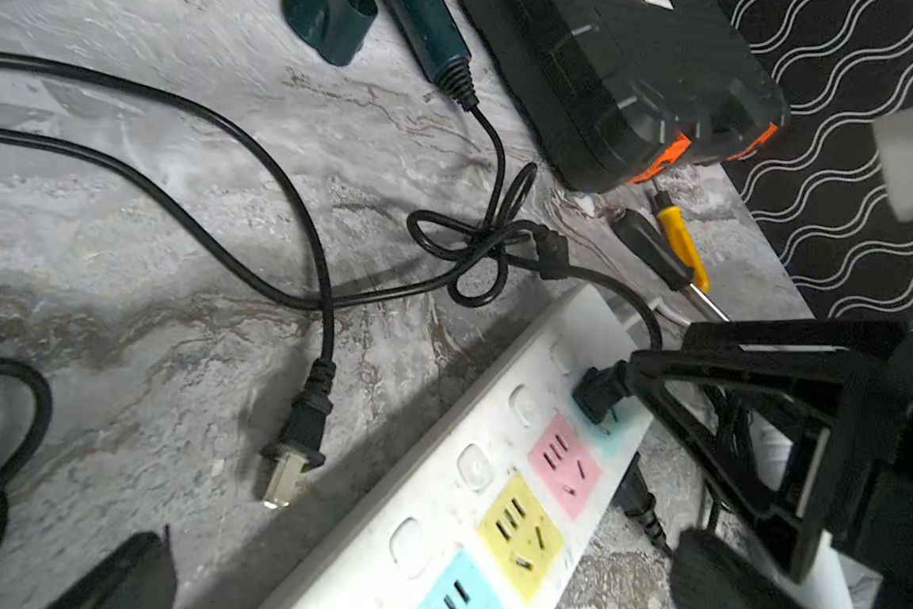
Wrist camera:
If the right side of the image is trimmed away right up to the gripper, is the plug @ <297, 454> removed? no
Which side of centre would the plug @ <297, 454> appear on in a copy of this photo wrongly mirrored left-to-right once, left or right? right
